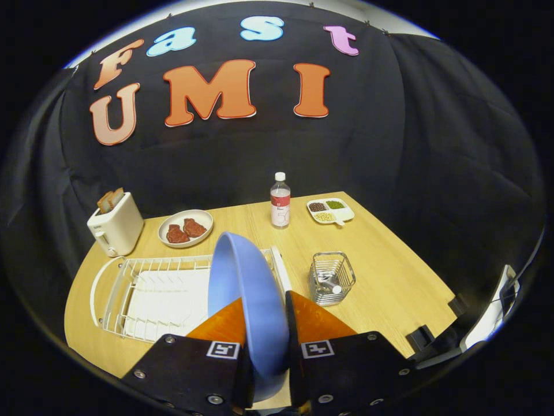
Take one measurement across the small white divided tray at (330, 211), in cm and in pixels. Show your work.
True span ≈ 16.6 cm
Edge pixels: (307, 209), (354, 213)
Span in pixels = √((354 - 307)² + (213 - 209)²) = 47 px
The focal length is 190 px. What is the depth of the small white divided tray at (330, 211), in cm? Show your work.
Depth = focal length · true span / span in pixels = 190 · 16.6 / 47 = 67.1 cm
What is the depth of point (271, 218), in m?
0.59
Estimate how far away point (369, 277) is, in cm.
38.5
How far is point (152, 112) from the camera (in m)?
0.51
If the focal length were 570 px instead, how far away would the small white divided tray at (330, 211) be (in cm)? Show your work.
Depth = focal length · true span / span in pixels = 570 · 16.6 / 47 = 201.3 cm
